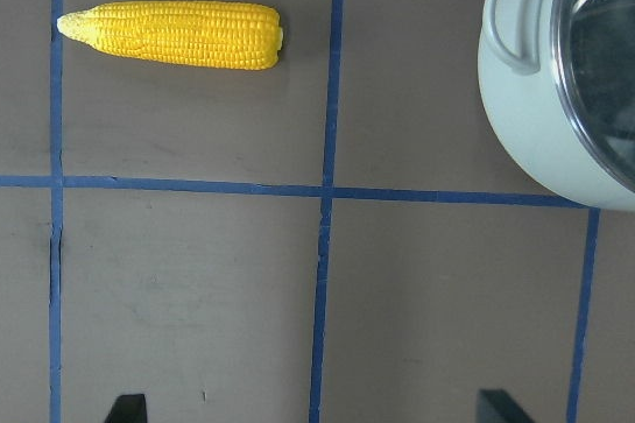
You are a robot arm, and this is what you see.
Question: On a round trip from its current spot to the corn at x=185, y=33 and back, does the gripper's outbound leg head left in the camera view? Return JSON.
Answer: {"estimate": "yes"}

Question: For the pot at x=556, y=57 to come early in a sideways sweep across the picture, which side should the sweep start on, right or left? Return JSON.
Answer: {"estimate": "right"}

